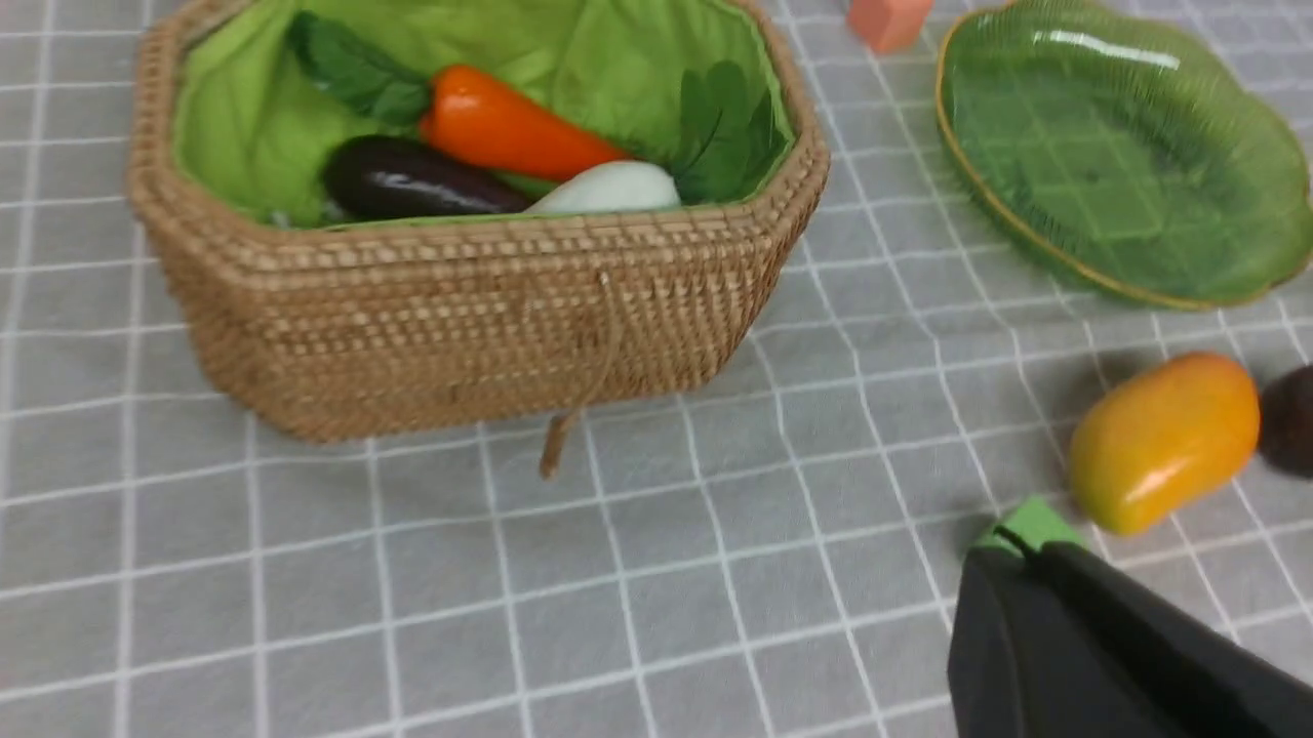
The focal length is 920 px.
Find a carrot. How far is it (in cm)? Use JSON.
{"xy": [485, 124], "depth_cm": 42.9}
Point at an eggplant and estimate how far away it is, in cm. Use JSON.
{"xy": [390, 177], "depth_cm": 42.6}
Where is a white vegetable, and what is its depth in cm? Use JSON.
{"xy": [622, 186], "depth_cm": 39.4}
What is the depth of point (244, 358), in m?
0.37
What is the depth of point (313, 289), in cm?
32.6
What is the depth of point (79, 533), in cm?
37.8
